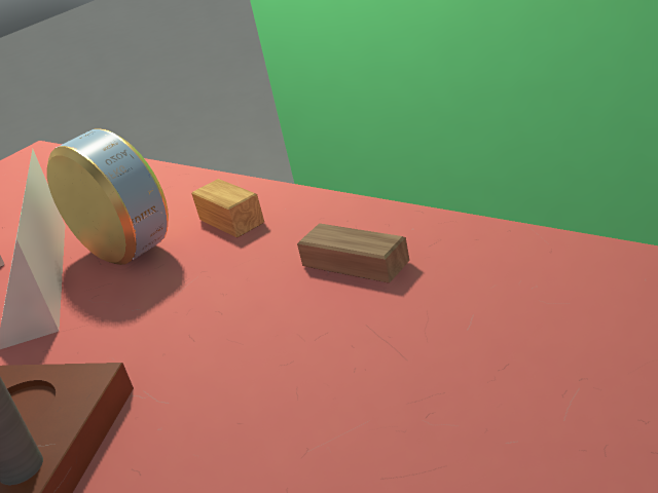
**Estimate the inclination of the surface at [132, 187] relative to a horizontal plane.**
68 degrees

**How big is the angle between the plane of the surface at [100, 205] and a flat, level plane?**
90 degrees

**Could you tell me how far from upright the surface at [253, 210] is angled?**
0 degrees

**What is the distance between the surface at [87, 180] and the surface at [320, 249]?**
14.8 centimetres

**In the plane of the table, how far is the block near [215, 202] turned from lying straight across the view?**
49 degrees

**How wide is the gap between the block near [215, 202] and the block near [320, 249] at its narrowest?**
6.1 centimetres

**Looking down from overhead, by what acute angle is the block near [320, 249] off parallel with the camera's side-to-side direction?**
33 degrees

